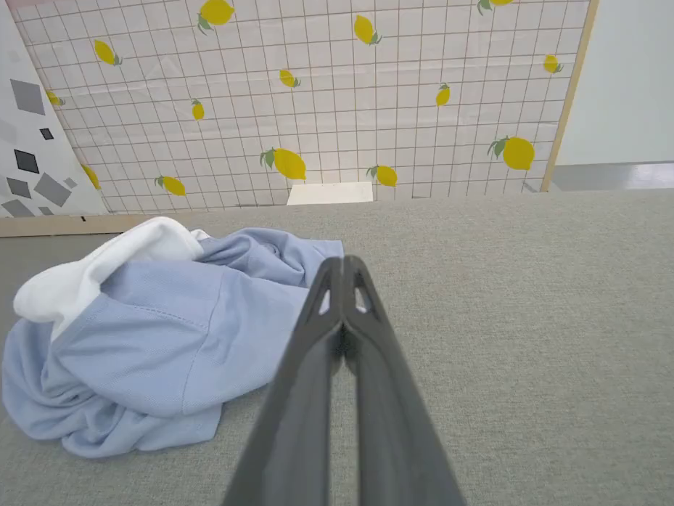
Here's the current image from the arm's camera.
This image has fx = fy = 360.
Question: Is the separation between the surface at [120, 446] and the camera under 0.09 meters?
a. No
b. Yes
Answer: a

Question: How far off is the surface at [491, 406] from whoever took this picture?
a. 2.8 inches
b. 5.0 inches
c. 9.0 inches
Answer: c

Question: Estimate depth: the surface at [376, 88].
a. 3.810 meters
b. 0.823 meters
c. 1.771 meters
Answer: b

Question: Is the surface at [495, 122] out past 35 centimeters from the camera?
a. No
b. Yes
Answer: b

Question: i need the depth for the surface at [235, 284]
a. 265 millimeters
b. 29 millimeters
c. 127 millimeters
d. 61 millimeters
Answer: a

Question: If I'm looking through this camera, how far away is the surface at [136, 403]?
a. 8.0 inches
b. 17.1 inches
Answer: a

